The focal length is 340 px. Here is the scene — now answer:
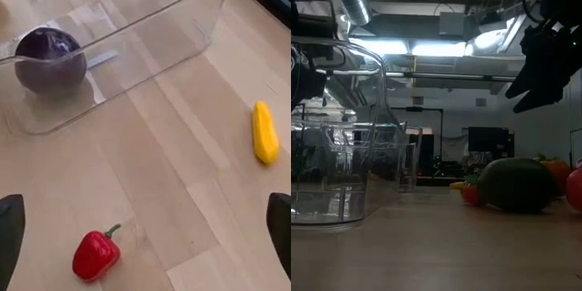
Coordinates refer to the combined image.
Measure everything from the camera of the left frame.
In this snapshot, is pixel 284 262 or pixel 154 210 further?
pixel 154 210

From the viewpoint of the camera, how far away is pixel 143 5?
0.422m

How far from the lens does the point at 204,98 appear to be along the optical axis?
34.3cm

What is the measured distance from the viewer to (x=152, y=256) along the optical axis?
0.857 feet

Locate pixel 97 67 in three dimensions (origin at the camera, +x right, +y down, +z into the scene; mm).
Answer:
(-45, -71, 307)

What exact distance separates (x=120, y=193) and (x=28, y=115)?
5.02 inches

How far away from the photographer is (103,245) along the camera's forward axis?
242mm

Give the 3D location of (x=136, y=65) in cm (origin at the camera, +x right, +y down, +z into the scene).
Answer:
(-1.0, -7.8, 33.2)

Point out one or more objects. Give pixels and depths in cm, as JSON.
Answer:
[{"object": "small red pepper", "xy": [96, 254], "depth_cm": 23.9}]

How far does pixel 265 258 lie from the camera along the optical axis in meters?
0.260

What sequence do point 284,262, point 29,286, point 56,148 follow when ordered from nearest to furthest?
point 284,262, point 29,286, point 56,148

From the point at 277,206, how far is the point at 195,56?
0.956ft

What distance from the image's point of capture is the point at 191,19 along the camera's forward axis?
329mm

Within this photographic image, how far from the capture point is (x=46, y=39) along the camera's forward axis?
1.033 ft

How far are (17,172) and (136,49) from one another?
0.157 meters

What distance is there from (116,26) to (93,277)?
11.30 inches

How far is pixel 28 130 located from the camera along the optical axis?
325 mm

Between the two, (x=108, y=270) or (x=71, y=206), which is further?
(x=71, y=206)
